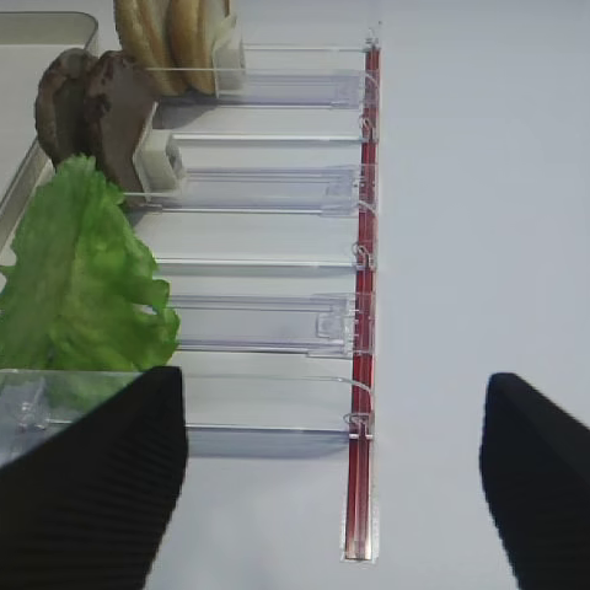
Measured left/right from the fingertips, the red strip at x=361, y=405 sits 1cm to the right.
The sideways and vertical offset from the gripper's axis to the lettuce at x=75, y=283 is 12cm to the left and 4cm down.
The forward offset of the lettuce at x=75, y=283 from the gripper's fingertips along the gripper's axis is 16cm.
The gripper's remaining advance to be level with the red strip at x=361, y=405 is 16cm.
